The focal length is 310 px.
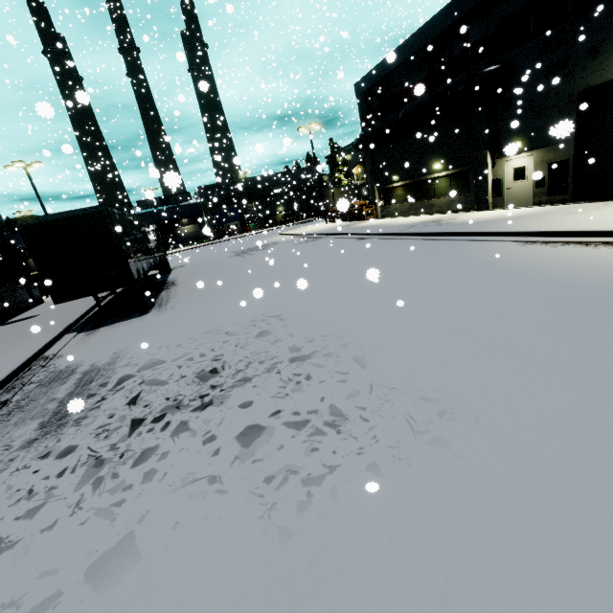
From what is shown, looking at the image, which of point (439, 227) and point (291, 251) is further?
point (291, 251)

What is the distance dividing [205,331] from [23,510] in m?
4.99

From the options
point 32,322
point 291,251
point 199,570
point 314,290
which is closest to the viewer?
point 199,570

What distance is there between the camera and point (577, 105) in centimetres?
1308

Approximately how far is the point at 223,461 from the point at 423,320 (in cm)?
437

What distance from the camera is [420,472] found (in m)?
2.86

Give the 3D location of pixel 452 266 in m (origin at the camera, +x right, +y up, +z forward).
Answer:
(4.33, 1.18, 9.09)

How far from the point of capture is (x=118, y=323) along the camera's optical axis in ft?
36.7

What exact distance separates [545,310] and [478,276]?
2.61 m

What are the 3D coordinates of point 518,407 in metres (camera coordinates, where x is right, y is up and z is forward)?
(2.33, -1.11, 3.37)

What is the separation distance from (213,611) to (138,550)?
1003 millimetres

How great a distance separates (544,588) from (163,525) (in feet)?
9.94

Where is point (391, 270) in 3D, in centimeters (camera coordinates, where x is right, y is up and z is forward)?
(282, 119, 1020)

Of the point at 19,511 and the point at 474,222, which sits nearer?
the point at 19,511

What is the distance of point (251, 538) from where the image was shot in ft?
8.54

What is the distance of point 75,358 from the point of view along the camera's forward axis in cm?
830

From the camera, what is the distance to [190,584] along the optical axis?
2.36 m

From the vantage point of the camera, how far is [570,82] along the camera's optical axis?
13.1 meters

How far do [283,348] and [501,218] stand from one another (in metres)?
12.8

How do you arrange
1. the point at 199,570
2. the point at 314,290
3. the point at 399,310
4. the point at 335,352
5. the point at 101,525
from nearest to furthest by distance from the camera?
the point at 199,570 → the point at 101,525 → the point at 335,352 → the point at 399,310 → the point at 314,290

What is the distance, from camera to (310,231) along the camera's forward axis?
2952 centimetres

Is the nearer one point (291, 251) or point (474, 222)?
point (474, 222)

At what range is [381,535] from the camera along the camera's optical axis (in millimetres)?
2410
